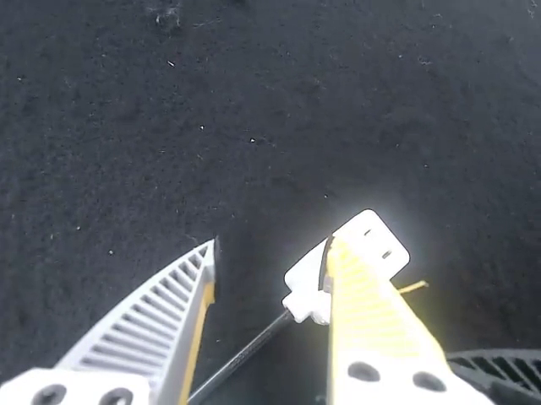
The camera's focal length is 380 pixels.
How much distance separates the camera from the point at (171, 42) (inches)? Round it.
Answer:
approx. 9 inches
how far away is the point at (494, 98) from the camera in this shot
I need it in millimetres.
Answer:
approx. 262 millimetres
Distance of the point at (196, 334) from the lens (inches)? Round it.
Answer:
approx. 4 inches
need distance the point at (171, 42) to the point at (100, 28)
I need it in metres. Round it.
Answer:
approx. 0.04 metres
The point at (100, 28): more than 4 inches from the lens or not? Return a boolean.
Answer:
true
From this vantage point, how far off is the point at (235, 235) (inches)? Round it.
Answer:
approx. 7 inches
